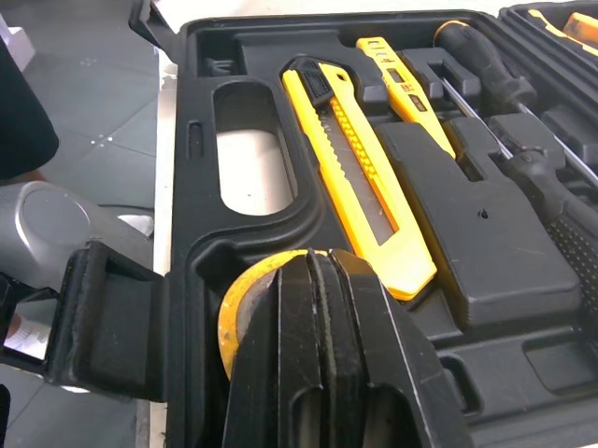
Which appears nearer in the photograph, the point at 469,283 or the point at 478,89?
the point at 469,283

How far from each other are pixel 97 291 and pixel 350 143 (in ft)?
0.361

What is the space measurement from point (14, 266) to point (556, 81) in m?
0.365

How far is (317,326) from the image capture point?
0.064 m

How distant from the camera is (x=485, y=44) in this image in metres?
0.198

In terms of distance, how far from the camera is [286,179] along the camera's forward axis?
0.482 ft

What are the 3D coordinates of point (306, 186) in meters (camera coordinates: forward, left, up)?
(0.125, -0.004, 0.013)

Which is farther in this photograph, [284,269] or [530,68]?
[530,68]

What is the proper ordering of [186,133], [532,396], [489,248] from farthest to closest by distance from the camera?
[186,133] → [489,248] → [532,396]

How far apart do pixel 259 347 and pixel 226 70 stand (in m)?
0.184

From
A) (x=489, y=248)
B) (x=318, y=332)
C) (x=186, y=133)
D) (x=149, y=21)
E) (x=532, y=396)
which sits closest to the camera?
(x=318, y=332)

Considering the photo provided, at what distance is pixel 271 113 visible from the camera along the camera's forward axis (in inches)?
6.51

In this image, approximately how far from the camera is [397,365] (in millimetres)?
58

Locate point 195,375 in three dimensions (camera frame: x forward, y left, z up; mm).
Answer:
(82, 22, -34)

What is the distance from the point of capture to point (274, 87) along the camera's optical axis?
165mm

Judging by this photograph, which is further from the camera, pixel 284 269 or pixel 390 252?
pixel 390 252

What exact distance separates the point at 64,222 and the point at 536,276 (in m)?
0.332

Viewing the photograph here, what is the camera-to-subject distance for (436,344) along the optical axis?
0.332 ft

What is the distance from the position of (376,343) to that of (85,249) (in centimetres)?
6.6

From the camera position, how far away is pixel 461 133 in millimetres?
153

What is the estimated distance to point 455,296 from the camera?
0.348 feet

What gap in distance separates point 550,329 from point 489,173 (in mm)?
57

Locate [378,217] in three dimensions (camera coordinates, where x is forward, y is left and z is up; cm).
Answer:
(12.8, -2.9, 0.2)
